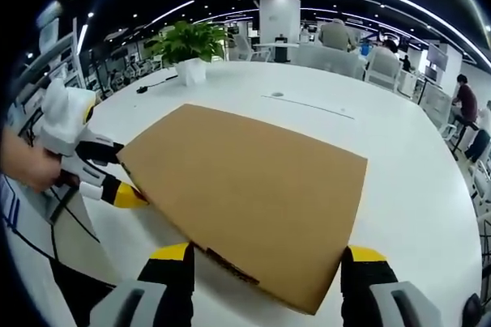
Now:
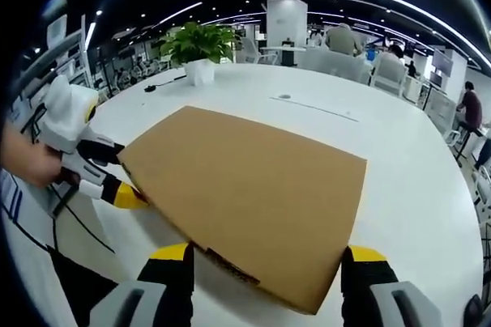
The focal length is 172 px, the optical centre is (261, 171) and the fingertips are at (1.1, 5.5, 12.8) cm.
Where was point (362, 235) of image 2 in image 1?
[362, 234]
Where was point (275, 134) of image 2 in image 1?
[274, 132]
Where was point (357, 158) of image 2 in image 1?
[357, 156]
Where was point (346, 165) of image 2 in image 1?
[345, 164]
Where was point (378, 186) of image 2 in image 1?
[377, 185]
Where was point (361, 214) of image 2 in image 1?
[361, 214]
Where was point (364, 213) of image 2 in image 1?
[363, 212]
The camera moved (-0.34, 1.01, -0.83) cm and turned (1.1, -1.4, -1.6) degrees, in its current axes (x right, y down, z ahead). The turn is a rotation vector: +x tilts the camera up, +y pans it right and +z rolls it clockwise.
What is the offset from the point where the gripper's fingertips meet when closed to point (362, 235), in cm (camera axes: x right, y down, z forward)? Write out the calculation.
In image 1: (362, 234)
Lens distortion: too large to triangulate
Estimated depth ≈ 19.6 cm
Right of the camera ≈ 14.0 cm
Down from the camera ≈ 8.9 cm
From the fingertips = (right, down, depth) - fingertips = (14.0, 8.9, 19.6) - (1.1, 5.5, 12.8) = (12.9, 3.4, 6.8) cm
If I closed now, would that point be between the fingertips? no
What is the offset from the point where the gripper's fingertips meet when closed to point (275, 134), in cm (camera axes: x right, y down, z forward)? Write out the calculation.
In image 1: (274, 132)
Lens distortion: small
Corrected for the turn = (274, 132) rotated by (-1.1, 1.4, 1.6) degrees = (279, 136)
Shift in x = 279 - 275 = 4 px, too small to triangulate
Estimated depth ≈ 18.1 cm
Right of the camera = (x - centre x) * depth / focal length = (275 - 261) * 18.1 / 172 = 1.5 cm
Down from the camera = (y - centre y) * depth / focal length = (134 - 171) * 18.1 / 172 = -3.9 cm
From the fingertips = (right, down, depth) - fingertips = (1.5, -3.9, 18.1) - (1.1, 5.5, 12.8) = (0.4, -9.4, 5.3) cm
If I closed now, would that point be between the fingertips? no
